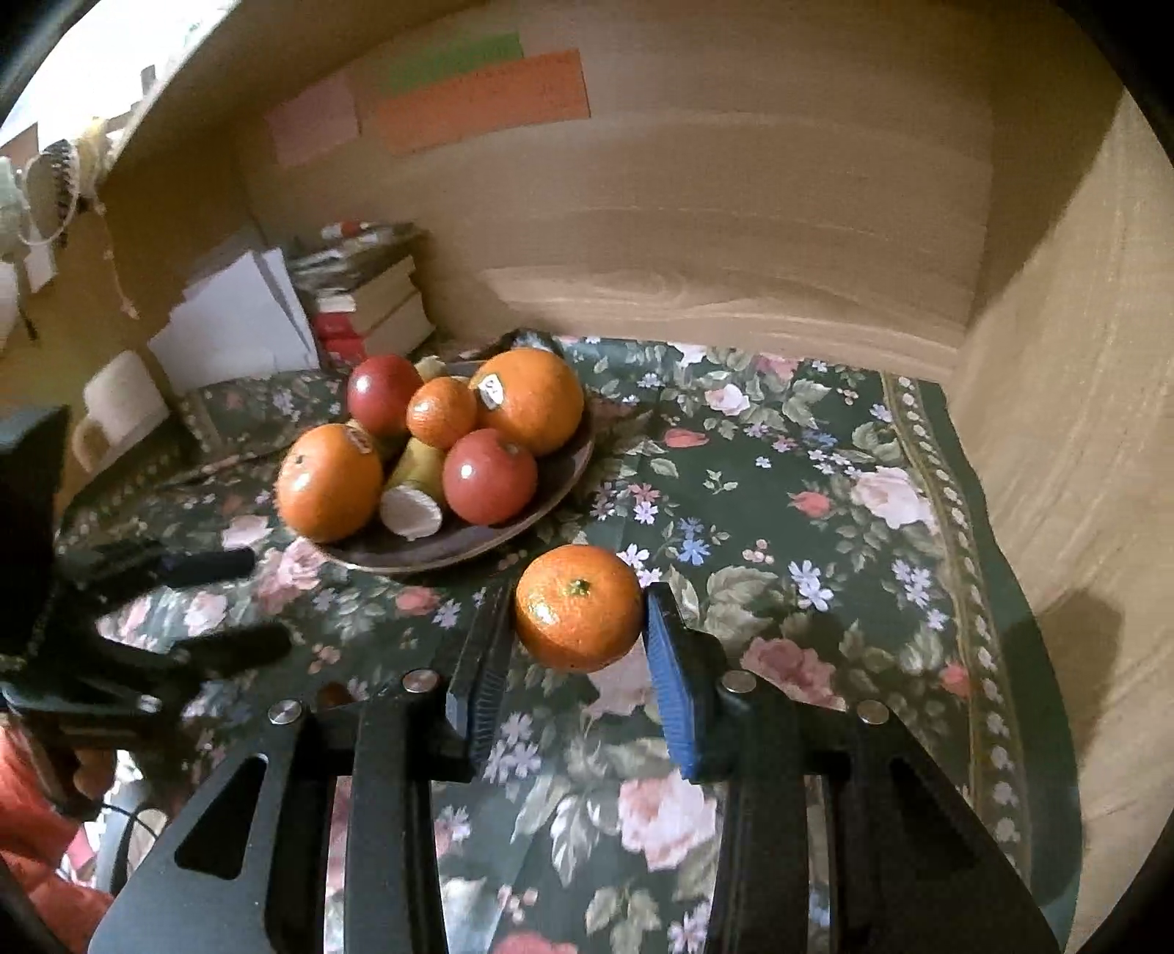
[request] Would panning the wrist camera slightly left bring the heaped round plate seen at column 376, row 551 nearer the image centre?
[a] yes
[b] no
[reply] a
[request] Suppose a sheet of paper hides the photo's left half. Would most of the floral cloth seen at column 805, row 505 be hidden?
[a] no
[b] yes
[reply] a
